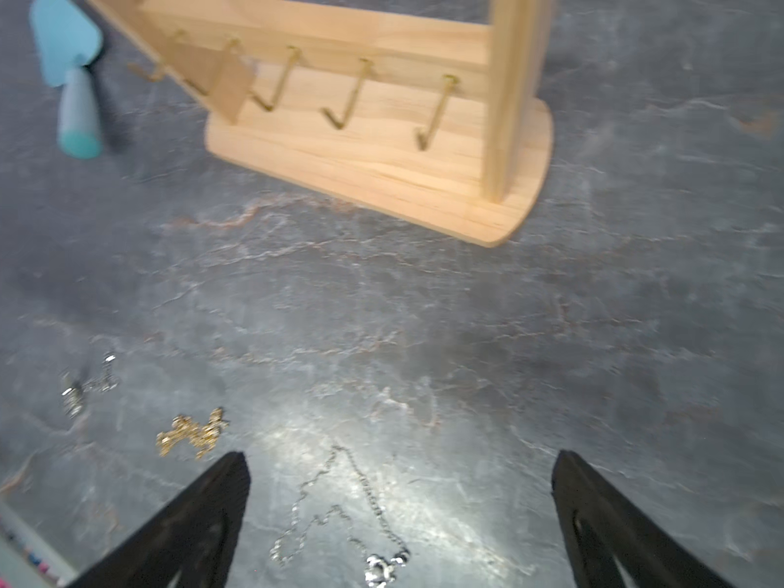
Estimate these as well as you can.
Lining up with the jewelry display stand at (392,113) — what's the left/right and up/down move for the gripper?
Left: 0.5 cm and up: 8.6 cm.
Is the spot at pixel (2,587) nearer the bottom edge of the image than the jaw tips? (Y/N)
Y.
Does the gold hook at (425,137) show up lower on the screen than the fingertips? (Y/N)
N.
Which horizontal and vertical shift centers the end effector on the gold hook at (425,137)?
Right: 1.6 cm and up: 7.3 cm.
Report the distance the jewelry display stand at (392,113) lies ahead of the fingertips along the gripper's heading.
18.2 cm.
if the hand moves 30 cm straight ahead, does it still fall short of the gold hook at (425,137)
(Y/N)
N.
